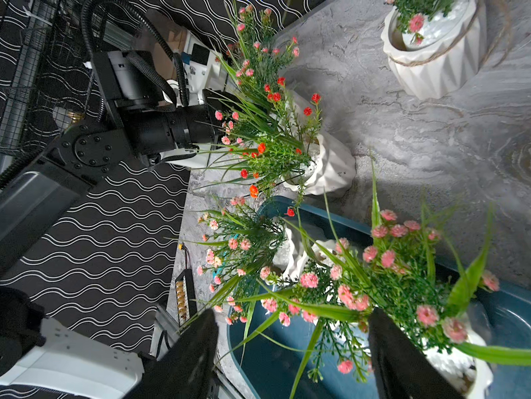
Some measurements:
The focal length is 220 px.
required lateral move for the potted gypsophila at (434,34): right
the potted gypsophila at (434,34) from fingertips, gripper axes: right: 13.3 cm; up: 12.2 cm; forward: 19.5 cm
